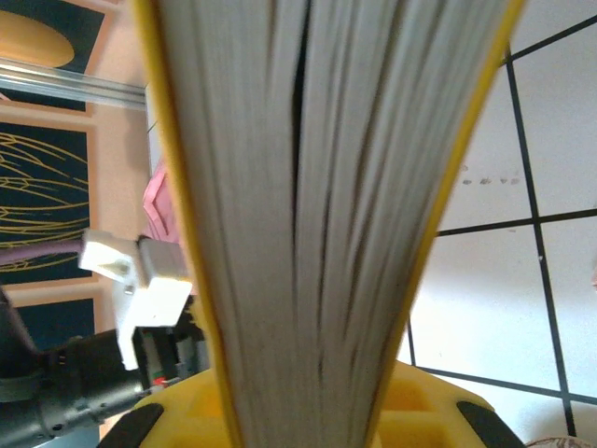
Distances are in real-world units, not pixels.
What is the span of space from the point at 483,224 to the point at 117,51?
721 millimetres

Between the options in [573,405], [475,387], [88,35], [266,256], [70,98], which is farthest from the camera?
[70,98]

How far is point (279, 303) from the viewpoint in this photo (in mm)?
58

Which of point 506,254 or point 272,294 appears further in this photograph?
point 506,254

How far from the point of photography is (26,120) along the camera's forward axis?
720mm

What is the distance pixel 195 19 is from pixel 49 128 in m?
0.871

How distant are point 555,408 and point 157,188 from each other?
55.3 centimetres

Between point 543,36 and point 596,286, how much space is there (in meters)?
0.142

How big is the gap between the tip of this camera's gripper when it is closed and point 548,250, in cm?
18.5

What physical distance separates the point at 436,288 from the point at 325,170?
0.240m

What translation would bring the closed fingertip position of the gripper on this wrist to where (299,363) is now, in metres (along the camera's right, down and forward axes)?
(-0.002, -0.012, -0.032)

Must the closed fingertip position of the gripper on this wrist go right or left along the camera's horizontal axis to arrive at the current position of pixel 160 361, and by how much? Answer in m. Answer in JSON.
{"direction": "left", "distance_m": 0.091}

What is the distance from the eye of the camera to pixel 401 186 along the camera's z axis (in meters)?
0.055

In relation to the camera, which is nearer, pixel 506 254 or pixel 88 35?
pixel 506 254

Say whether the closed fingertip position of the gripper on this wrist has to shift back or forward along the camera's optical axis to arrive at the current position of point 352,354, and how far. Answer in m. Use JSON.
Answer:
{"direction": "back", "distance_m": 0.031}

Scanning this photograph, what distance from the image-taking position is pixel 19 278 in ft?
2.247

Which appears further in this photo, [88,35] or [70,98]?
[70,98]

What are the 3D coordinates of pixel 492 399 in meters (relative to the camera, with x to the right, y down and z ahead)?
(0.126, 0.112, 0.238)

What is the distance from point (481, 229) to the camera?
0.241 m

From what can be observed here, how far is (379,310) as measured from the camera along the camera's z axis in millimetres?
61

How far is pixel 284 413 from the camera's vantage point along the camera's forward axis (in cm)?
6.3

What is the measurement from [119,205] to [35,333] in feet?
0.957

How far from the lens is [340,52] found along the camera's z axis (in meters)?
0.049

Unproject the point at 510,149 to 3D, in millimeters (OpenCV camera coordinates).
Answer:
(131, -48, 225)

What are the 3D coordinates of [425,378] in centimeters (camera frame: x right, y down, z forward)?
(2.4, 2.9, 7.0)

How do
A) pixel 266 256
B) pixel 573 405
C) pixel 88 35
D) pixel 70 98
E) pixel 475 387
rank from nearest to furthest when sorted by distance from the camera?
pixel 266 256 < pixel 573 405 < pixel 475 387 < pixel 88 35 < pixel 70 98

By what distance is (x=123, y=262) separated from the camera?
0.217 m
